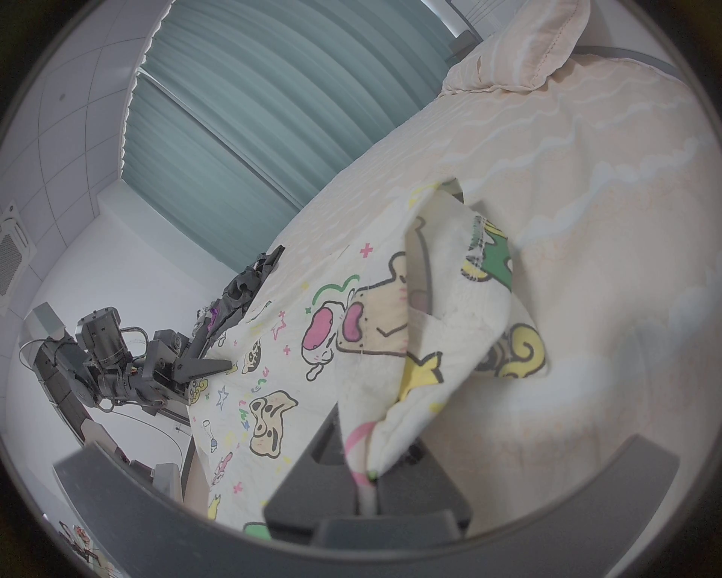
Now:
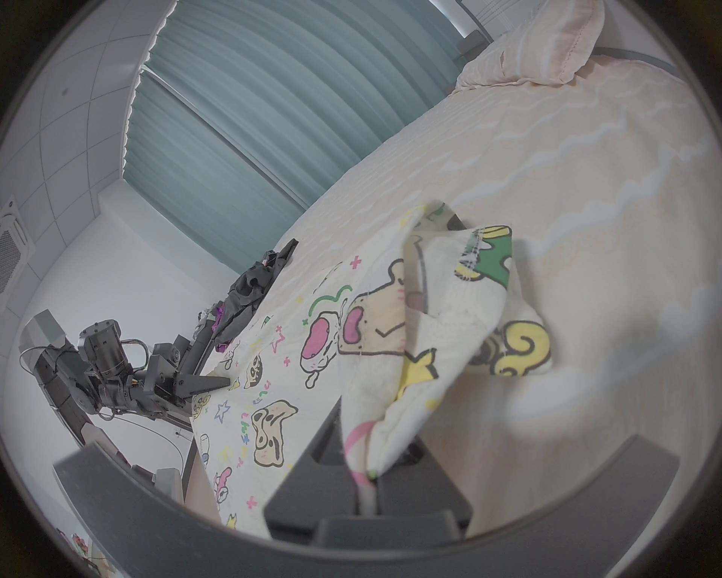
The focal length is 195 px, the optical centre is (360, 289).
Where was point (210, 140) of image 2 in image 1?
[206, 141]
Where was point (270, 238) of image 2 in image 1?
[265, 237]
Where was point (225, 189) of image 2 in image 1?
[221, 190]
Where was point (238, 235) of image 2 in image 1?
[235, 234]
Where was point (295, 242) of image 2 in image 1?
[281, 248]
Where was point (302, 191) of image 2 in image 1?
[296, 192]
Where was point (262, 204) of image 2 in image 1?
[257, 204]
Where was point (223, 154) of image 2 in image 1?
[219, 155]
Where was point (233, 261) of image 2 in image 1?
[229, 259]
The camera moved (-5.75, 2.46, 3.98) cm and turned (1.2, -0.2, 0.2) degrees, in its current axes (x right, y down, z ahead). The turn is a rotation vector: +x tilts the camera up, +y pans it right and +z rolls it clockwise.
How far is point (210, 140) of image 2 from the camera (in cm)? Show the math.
Match in image 1: (206, 141)
Lens distortion: too large to triangulate
Depth ≈ 116.3 cm
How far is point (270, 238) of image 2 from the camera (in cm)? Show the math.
Match in image 1: (265, 237)
Lens distortion: too large to triangulate
Depth ≈ 192.4 cm
